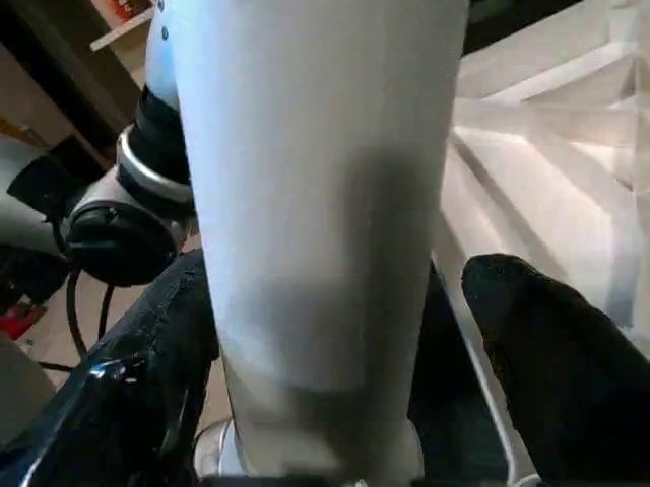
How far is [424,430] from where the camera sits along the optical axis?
228 mm

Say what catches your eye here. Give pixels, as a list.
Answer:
- leg [314, 204]

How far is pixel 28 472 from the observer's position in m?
0.048
